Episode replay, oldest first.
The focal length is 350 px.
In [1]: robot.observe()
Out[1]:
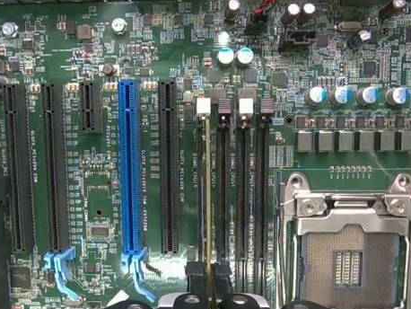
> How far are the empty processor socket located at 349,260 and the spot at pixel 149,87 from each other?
about 5.6 in
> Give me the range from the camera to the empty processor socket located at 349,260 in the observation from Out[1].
about 7.5 in
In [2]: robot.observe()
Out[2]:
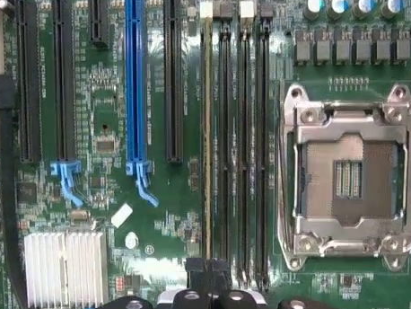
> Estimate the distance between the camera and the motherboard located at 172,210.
about 7.9 in
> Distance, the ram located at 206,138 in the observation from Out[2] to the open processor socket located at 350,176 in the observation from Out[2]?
about 3.2 in
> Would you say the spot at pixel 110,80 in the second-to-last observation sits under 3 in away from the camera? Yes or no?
no
